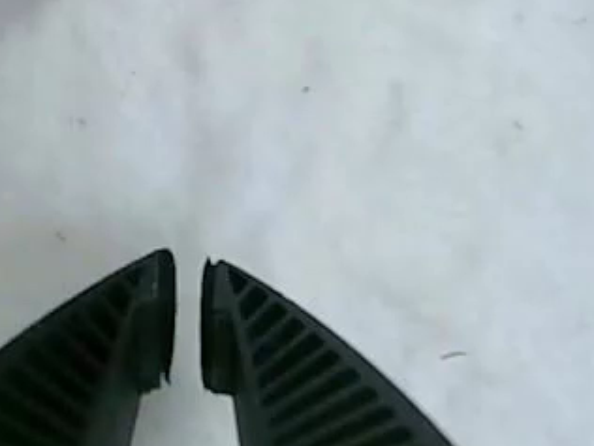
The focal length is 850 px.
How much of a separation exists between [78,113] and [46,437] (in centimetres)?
6.9

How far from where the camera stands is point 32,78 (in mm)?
147

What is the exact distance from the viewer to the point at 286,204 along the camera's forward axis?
0.15 meters

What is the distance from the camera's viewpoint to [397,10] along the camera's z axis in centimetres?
15.7

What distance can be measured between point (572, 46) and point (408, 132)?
0.116ft

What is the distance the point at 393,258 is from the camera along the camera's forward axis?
15.6 cm

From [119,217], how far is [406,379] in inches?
2.33

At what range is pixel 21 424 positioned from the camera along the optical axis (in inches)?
3.79

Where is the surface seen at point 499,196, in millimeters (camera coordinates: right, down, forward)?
(37, -5, 159)

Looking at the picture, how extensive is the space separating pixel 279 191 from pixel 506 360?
0.168 ft

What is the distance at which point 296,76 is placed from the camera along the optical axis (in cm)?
15.4

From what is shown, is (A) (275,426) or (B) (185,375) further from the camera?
(B) (185,375)

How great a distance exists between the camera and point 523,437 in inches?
6.22

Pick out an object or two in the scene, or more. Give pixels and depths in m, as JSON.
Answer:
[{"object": "tabletop", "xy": [455, 117], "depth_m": 0.158}]

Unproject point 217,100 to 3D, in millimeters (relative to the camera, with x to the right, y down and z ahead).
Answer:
(-14, -22, 152)

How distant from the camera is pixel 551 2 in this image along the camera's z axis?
162mm

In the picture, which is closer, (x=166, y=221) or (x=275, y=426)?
(x=275, y=426)
